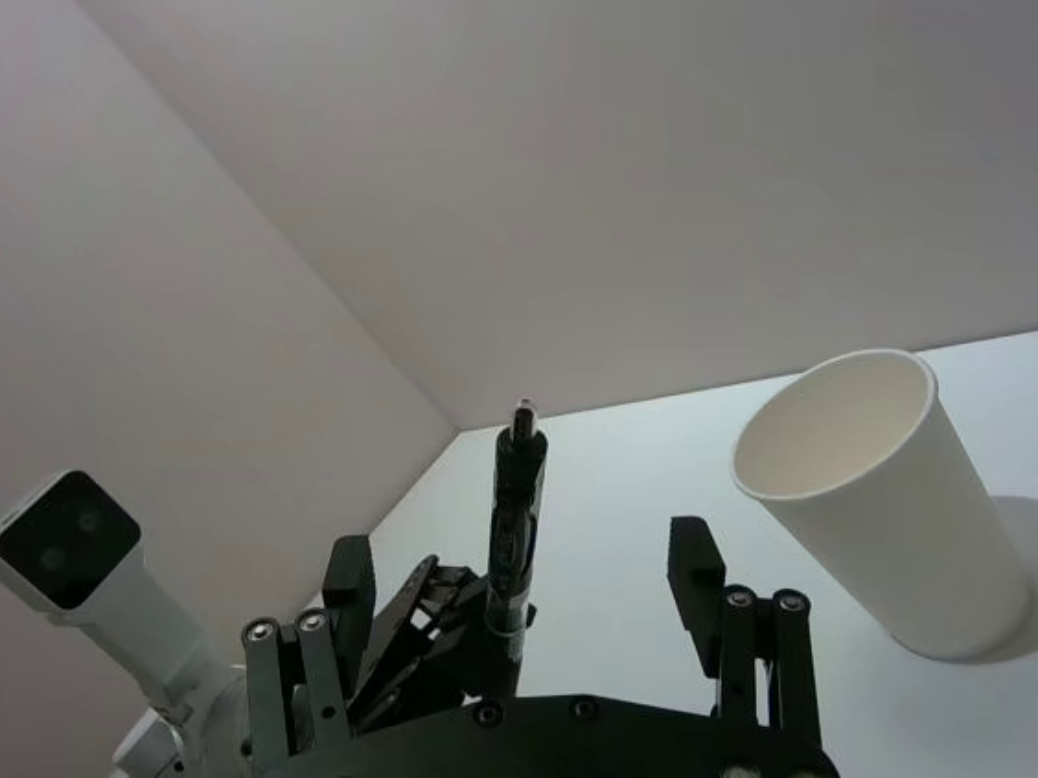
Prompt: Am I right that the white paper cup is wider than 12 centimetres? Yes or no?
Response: No

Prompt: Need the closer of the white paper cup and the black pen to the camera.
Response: The black pen

